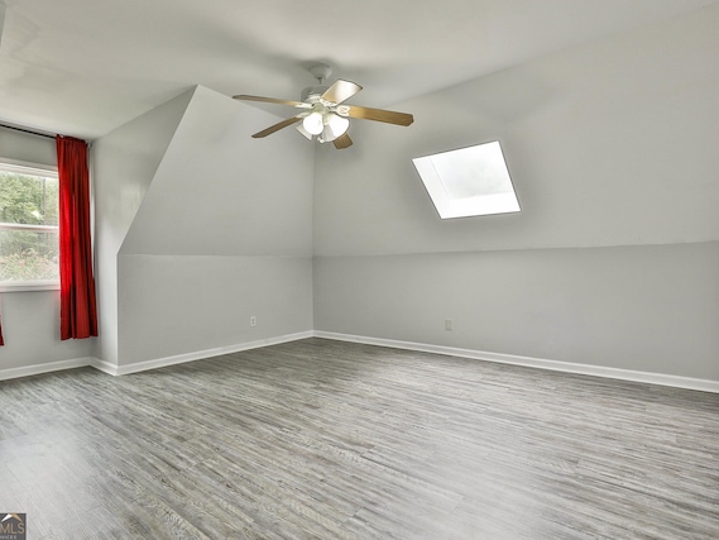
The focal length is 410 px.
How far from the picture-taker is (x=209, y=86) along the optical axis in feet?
11.4

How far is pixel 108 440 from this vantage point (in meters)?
2.56

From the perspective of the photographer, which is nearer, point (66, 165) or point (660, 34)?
point (660, 34)

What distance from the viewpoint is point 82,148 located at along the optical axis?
178 inches

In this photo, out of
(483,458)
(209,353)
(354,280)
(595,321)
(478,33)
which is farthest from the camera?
(354,280)

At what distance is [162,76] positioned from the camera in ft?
10.6

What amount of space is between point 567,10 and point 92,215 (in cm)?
487

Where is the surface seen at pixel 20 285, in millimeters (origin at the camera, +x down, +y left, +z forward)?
(157, 3514, 4159)

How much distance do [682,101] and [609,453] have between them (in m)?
2.41

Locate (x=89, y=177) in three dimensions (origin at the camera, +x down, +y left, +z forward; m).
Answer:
(-1.05, 3.08, 4.58)

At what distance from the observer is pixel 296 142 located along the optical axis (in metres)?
4.73

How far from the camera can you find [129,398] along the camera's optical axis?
133 inches

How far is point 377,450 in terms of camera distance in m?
2.42

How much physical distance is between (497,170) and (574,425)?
266cm

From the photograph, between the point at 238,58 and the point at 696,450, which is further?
the point at 238,58

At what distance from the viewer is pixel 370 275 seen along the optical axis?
18.7ft

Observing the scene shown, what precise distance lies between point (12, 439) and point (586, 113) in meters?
4.67

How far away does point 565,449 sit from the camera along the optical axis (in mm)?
2424

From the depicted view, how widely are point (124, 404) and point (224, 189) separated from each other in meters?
2.32

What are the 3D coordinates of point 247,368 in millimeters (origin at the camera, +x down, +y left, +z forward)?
(1055, 1207, 4351)

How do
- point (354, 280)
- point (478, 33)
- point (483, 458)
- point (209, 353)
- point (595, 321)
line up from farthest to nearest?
point (354, 280), point (209, 353), point (595, 321), point (478, 33), point (483, 458)

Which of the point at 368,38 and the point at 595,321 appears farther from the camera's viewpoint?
the point at 595,321

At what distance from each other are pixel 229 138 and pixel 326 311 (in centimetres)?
301
